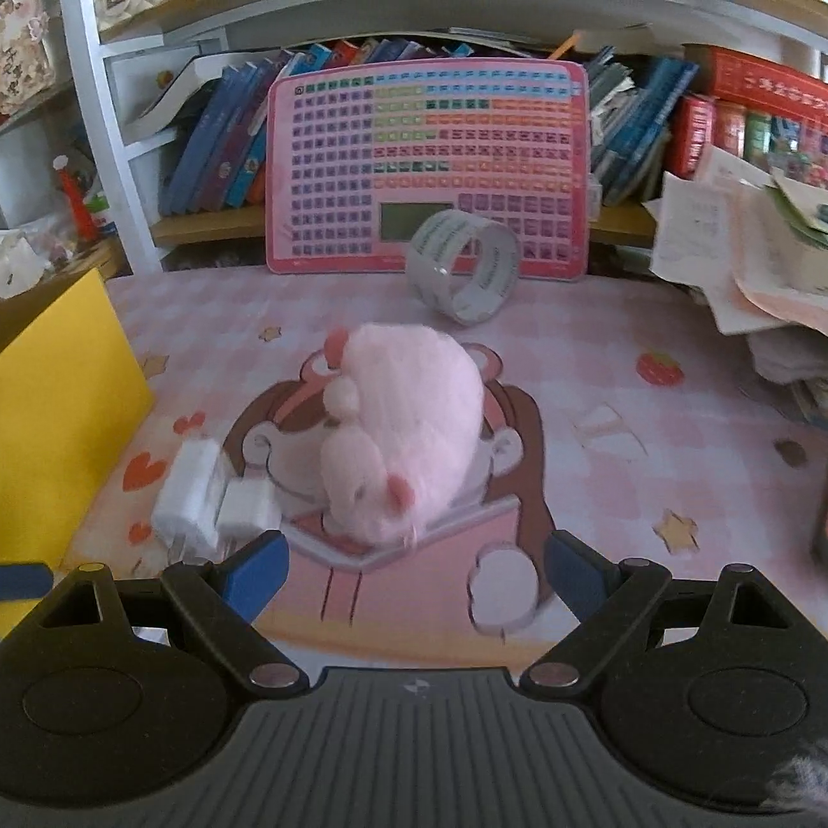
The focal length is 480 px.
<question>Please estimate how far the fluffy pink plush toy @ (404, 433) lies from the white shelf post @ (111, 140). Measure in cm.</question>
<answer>About 52.7cm</answer>
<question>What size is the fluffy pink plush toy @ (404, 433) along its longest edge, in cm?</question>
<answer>About 10.0cm</answer>
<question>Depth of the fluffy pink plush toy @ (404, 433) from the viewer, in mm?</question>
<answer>About 203mm</answer>
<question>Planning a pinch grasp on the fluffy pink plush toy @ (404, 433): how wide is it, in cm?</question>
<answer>About 6.7cm</answer>
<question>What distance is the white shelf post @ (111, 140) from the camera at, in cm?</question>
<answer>About 40.3cm</answer>
